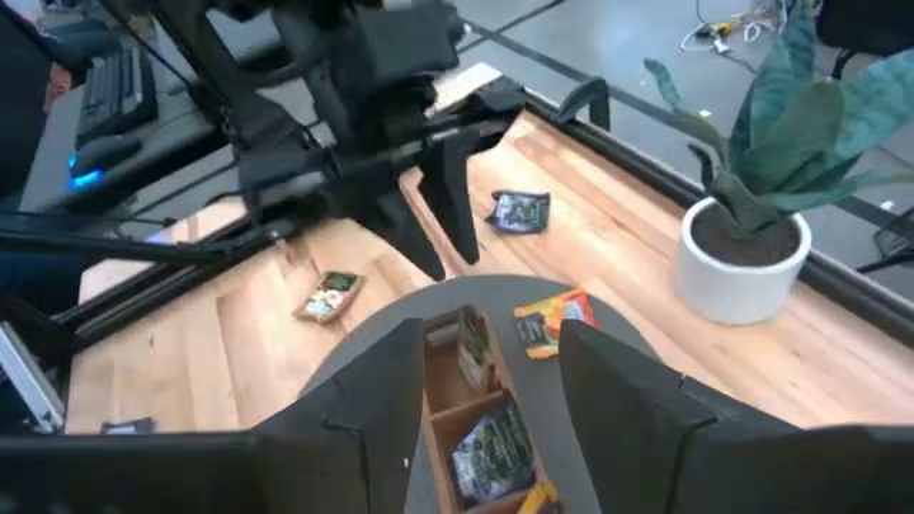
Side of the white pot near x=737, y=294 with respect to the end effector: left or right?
Right.
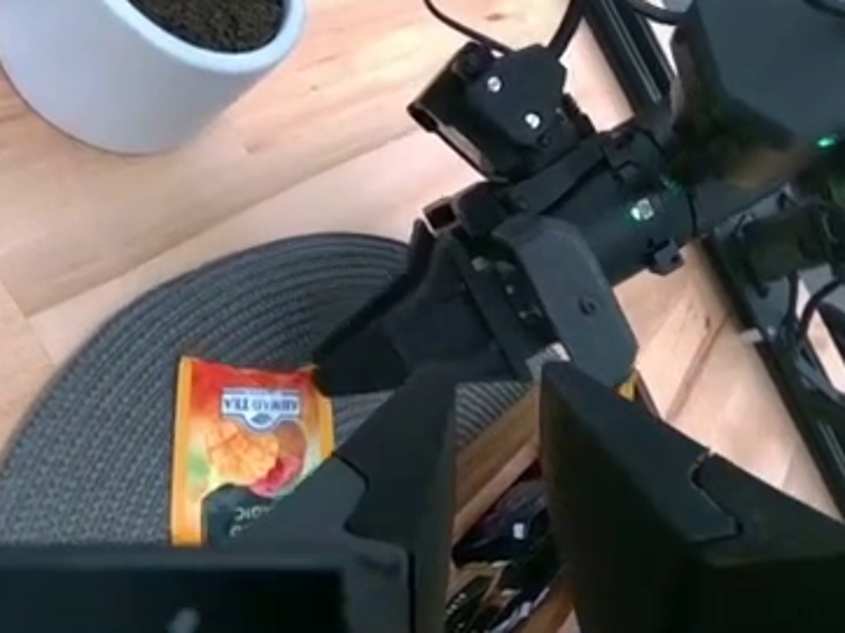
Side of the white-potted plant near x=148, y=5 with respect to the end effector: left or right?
Left.
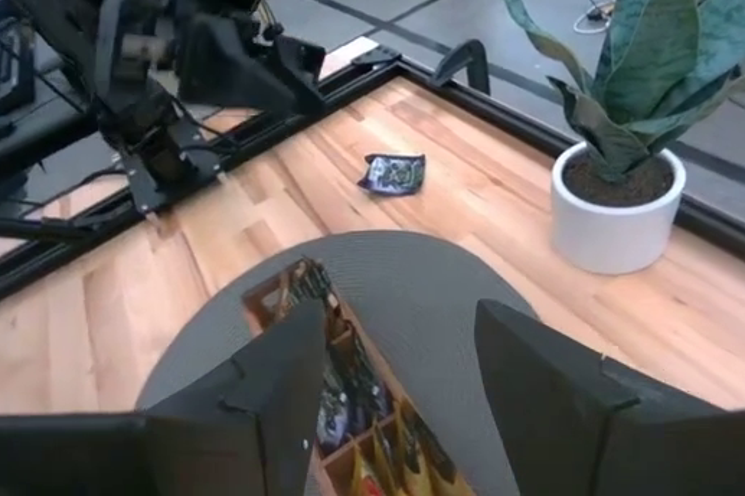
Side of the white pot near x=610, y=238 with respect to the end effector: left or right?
Right.
